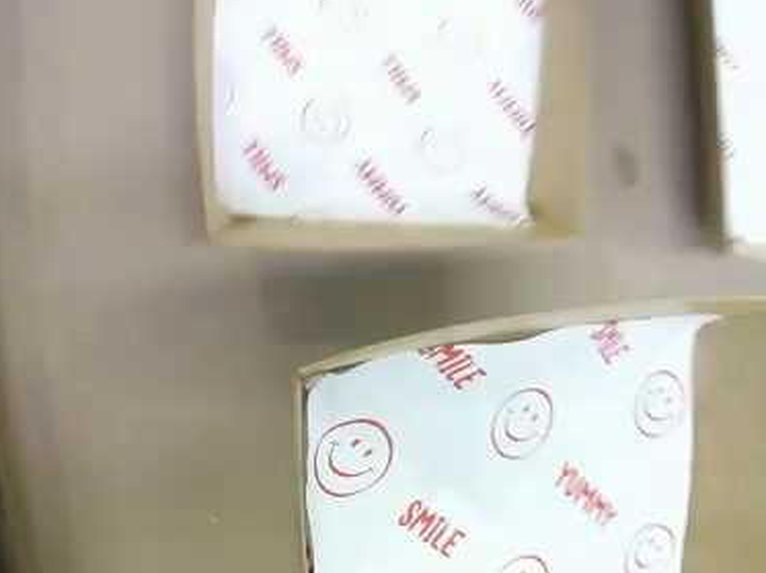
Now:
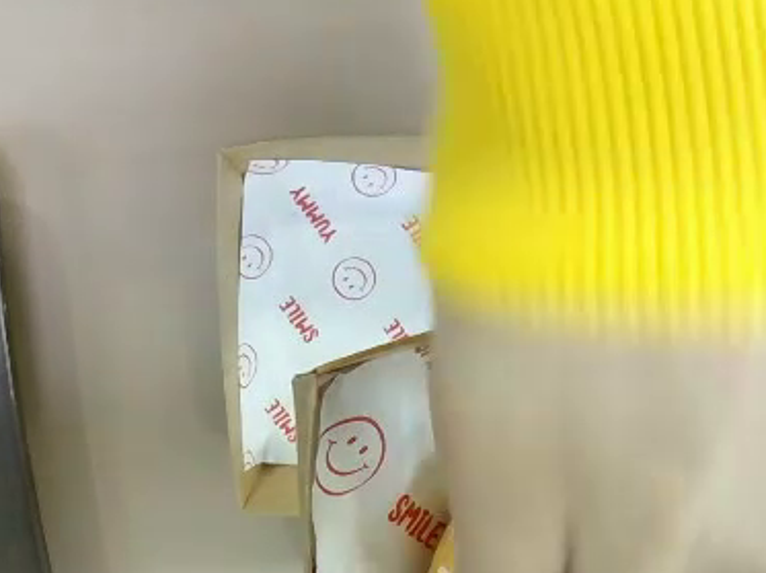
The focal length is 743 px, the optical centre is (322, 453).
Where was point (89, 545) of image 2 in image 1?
[28, 334]
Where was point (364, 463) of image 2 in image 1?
moved
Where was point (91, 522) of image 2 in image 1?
[31, 303]
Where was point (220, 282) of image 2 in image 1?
[198, 8]
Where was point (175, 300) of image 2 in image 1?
[145, 35]
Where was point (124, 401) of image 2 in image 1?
[79, 149]
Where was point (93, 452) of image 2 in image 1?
[39, 214]
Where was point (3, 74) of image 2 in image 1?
out of view
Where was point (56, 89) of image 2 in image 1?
out of view
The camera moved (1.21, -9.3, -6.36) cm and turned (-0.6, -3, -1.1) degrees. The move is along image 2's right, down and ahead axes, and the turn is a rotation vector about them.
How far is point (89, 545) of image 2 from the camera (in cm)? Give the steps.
Same point in image 1: (28, 334)
Lens distortion: too large to triangulate
Depth by eye ~ 33.3 cm
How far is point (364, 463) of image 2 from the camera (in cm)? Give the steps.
Same point in image 1: it moved, so can't triangulate
Depth by eye ~ 13.8 cm
